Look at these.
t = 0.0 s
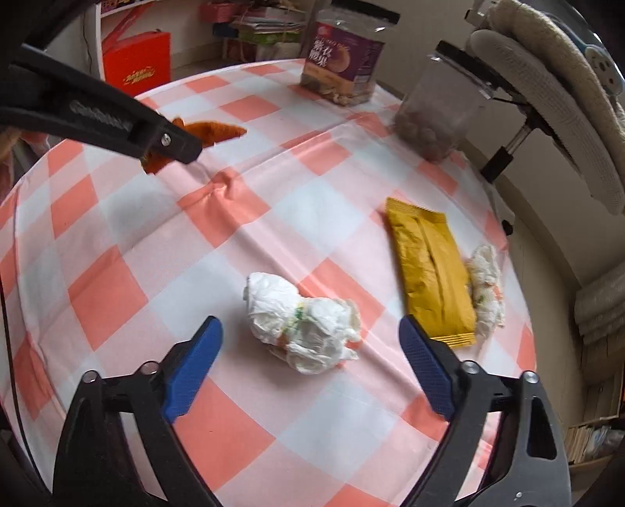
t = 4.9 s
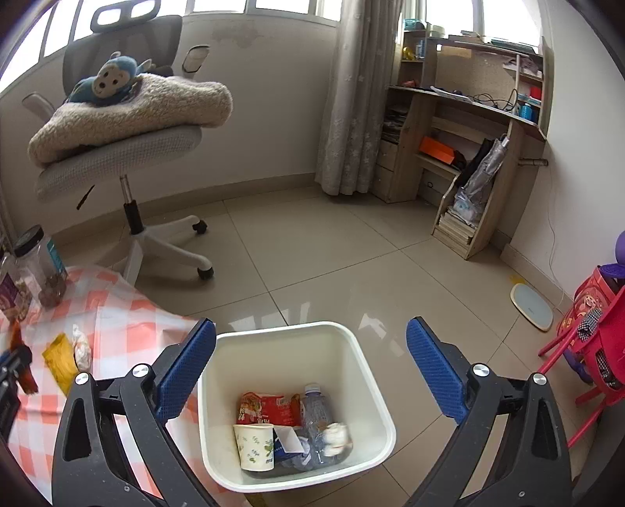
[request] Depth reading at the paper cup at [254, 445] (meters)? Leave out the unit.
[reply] 0.273
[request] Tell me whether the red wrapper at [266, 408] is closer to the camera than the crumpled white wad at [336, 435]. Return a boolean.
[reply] false
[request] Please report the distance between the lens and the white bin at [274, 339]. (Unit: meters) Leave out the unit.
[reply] 0.339
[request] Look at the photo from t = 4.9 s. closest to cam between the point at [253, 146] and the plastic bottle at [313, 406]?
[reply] plastic bottle at [313, 406]
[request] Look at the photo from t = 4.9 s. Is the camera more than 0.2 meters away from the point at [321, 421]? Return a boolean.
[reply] true
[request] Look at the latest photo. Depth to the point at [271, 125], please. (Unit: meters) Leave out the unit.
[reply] 1.174
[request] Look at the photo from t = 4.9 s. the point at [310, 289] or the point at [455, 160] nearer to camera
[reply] point at [310, 289]
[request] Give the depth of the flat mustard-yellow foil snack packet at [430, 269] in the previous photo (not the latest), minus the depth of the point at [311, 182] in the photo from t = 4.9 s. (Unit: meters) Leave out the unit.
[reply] -1.316
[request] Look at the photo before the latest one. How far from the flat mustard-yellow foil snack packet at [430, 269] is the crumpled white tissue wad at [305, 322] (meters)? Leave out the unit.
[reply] 0.110
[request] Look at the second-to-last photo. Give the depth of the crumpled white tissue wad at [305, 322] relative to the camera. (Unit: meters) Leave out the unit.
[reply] 0.116
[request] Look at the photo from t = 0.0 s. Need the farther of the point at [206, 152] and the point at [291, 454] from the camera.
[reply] point at [206, 152]
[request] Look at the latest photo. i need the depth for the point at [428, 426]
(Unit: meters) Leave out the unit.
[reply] 0.430
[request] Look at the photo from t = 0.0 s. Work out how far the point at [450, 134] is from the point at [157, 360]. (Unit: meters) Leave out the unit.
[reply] 0.372
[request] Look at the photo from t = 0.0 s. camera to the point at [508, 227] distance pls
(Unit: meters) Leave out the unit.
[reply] 0.700
